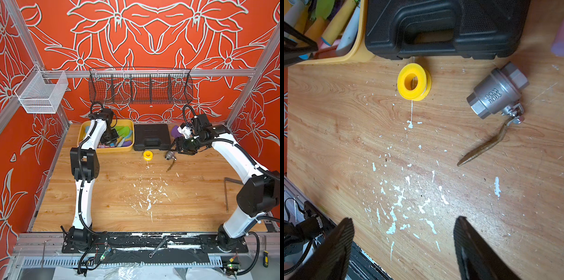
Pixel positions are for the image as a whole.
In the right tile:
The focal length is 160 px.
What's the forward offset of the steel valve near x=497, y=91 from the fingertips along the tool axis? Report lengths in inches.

About 5.2 inches

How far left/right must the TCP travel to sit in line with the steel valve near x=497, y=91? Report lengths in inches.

Right by 4.4 inches

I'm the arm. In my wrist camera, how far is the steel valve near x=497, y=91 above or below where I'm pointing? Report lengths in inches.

Up by 1.9 inches

